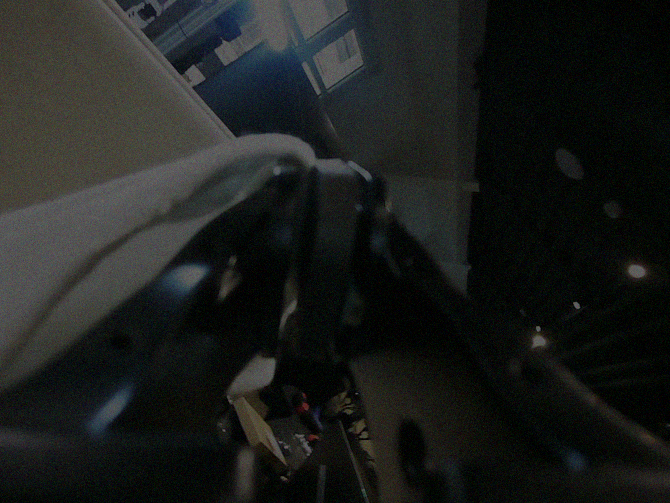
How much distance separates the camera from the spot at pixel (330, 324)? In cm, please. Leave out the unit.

10.2

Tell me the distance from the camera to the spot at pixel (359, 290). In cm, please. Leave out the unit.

9.9

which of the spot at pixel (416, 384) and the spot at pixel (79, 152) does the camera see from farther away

spot at pixel (79, 152)

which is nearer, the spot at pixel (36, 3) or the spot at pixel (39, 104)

spot at pixel (36, 3)

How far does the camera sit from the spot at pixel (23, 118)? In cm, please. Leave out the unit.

35.2

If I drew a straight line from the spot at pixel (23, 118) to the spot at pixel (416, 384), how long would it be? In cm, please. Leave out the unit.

40.5

